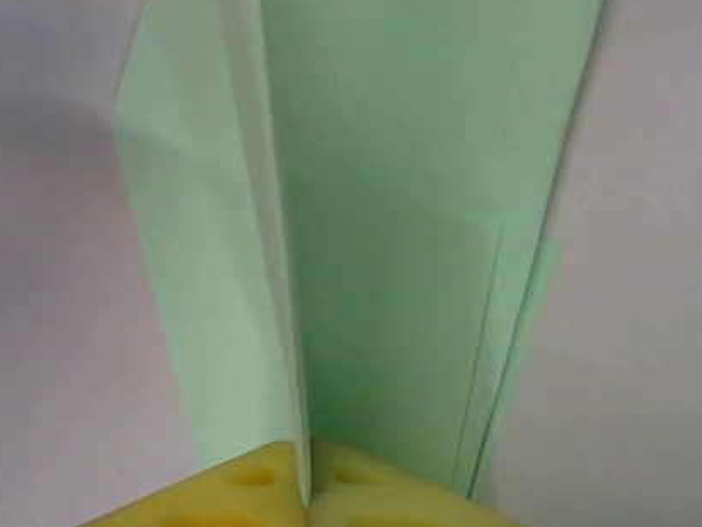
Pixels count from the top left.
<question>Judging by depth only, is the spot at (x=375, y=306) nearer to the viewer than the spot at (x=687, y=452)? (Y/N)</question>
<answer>N.</answer>
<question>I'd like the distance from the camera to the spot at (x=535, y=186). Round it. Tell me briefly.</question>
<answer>The range from the camera to the spot at (x=535, y=186) is 0.09 metres.</answer>
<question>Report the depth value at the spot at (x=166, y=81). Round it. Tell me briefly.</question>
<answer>The range from the camera to the spot at (x=166, y=81) is 0.13 metres.</answer>
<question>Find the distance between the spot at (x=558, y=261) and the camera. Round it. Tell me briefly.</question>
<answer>The spot at (x=558, y=261) is at a depth of 0.09 metres.</answer>
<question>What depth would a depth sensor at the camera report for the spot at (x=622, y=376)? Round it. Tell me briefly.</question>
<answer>The camera sees the spot at (x=622, y=376) at a depth of 0.08 metres.</answer>
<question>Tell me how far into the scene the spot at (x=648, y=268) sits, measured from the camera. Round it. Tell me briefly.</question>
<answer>The spot at (x=648, y=268) is at a depth of 0.08 metres.</answer>
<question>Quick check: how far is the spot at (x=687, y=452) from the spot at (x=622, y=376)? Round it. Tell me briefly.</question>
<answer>Measured in 3D, the distance from the spot at (x=687, y=452) to the spot at (x=622, y=376) is 0.01 metres.</answer>
